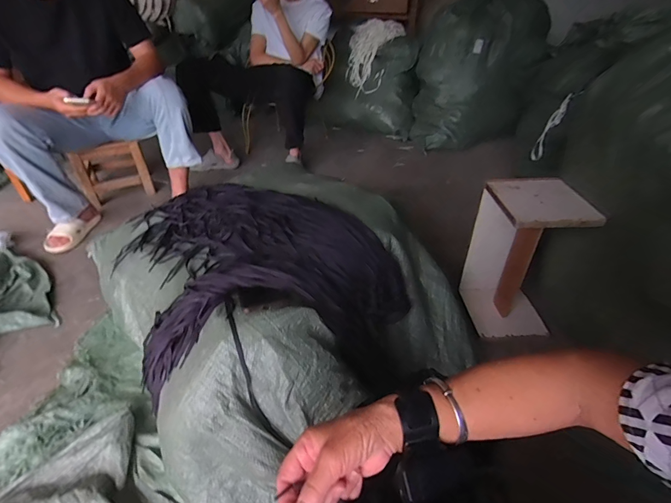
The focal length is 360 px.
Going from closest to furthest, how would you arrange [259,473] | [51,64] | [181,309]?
[259,473] < [181,309] < [51,64]

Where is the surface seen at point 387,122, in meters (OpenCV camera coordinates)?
(0.377, -0.935, 2.631)

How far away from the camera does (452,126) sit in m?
2.65

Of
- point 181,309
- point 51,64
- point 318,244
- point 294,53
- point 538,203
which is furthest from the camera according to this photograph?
point 294,53

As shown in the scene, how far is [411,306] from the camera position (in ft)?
2.98

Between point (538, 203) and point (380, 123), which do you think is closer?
point (538, 203)

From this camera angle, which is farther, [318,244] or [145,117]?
[145,117]

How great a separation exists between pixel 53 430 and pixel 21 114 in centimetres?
103.7

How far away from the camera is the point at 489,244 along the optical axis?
1118 mm

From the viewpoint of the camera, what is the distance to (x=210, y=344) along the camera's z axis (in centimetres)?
62.5

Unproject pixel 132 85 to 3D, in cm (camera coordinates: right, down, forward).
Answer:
(-79.7, -65.4, 142.5)

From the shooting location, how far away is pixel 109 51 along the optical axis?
142.4cm

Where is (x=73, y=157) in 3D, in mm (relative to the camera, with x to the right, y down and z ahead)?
(-1185, -424, 1637)

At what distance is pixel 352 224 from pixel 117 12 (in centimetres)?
134.0

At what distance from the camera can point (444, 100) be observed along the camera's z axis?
2581 mm

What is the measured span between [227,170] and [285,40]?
828 mm

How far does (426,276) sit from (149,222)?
2.540 ft

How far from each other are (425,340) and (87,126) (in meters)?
1.61

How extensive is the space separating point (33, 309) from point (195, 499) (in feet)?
3.05

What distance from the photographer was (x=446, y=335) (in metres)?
0.97

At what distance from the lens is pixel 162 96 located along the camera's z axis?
1.36m

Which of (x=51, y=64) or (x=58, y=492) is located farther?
(x=51, y=64)

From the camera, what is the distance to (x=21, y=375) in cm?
99.4
